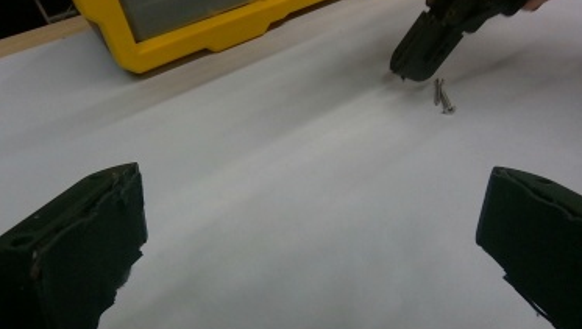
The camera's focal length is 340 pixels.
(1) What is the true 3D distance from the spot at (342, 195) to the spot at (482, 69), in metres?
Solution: 0.168 m
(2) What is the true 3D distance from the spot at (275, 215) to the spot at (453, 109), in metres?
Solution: 0.146 m
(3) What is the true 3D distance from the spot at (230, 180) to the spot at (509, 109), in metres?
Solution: 0.193 m
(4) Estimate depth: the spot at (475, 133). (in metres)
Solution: 0.219 m
